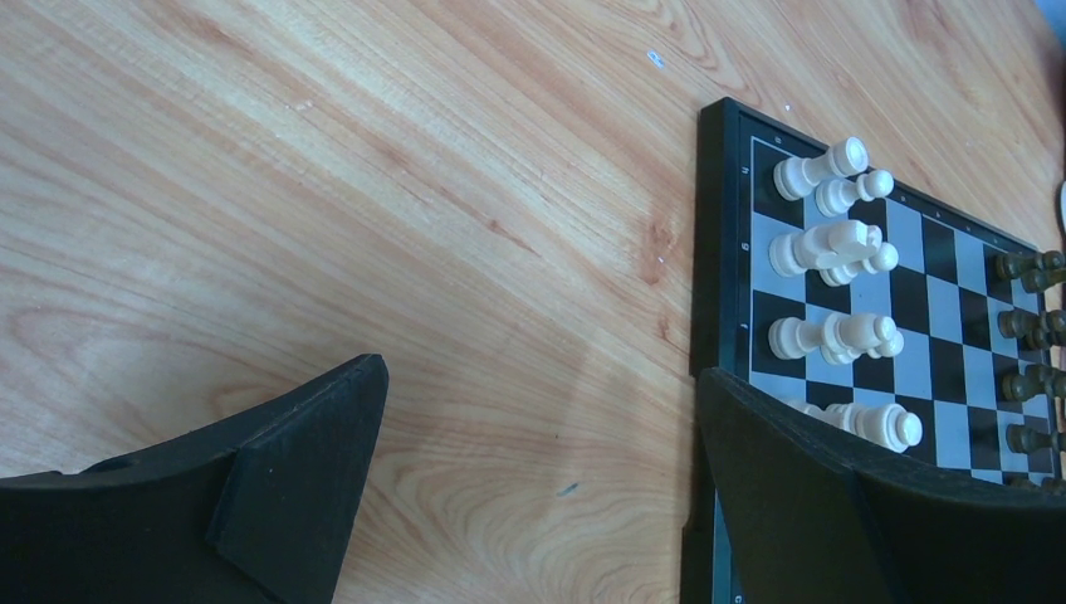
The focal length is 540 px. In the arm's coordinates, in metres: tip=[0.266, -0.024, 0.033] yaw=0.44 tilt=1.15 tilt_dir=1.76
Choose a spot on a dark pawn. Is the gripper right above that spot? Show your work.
Dark pawn: at (1016, 264)
Where the gripper would land: (501, 380)
Gap right in the image ~ 0.308 m
Gap up in the image ~ 0.081 m
Image right, in the arm's axes = (cos(yaw), sin(yaw)) = (cos(0.44), sin(0.44)) = (0.905, 0.426)
Image up, in the arm's axes = (-sin(yaw), cos(yaw)) = (-0.426, 0.905)
Move = gap right * image right + gap up * image up = 0.308 * (0.905, 0.426) + 0.081 * (-0.426, 0.905) = (0.244, 0.205) m
New position = tip + move = (0.266, -0.024) + (0.244, 0.205) = (0.510, 0.181) m
Length of the move = sqrt(0.244**2 + 0.205**2) = 0.319 m
Lined up (within 0.02 m)? 0.319 >= 0.02, so no
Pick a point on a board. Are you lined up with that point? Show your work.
Board: at (945, 296)
Where the gripper would land: (501, 380)
Gap right in the image ~ 0.241 m
Gap up in the image ~ 0.054 m
Image right, in the arm's axes = (cos(yaw), sin(yaw)) = (cos(0.44), sin(0.44)) = (0.905, 0.426)
Image up, in the arm's axes = (-sin(yaw), cos(yaw)) = (-0.426, 0.905)
Move = gap right * image right + gap up * image up = 0.241 * (0.905, 0.426) + 0.054 * (-0.426, 0.905) = (0.195, 0.152) m
New position = tip + move = (0.266, -0.024) + (0.195, 0.152) = (0.461, 0.128) m
Length of the move = sqrt(0.195**2 + 0.152**2) = 0.247 m
Lined up (within 0.02 m)? 0.247 >= 0.02, so no
